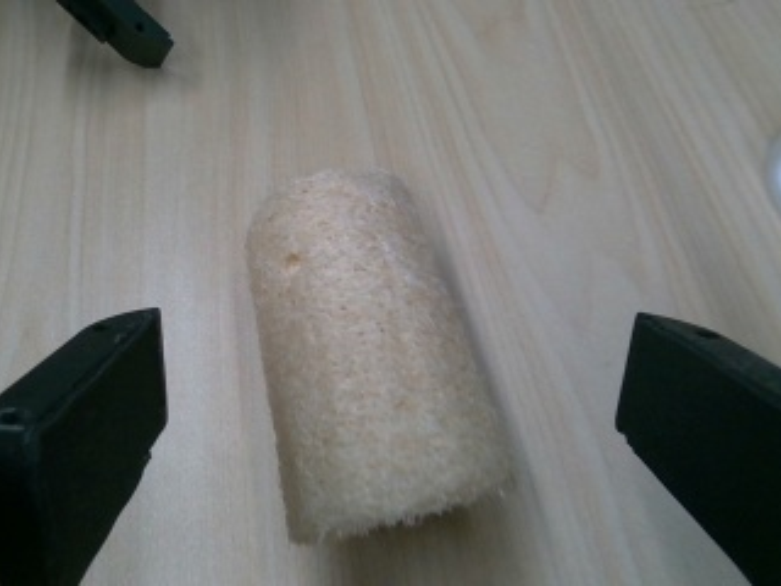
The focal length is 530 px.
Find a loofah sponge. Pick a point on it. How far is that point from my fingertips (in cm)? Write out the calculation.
Where the fingertips would meet: pixel (380, 323), depth ≈ 11.2 cm
Loofah sponge: pixel (386, 428), depth ≈ 9.9 cm
Forward = object depth - fingertip depth = 9.9 - 11.2 = -1.3 cm
Right of the fingertips ≈ 0.0 cm
Down from the fingertips ≈ 1.9 cm
Total distance = √(forward² + right² + down²) = √((-1.3)² + 0.0² + 1.9²) = 2.3 cm
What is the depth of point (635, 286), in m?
0.158
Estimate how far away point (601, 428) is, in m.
0.142
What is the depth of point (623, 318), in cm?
15.4
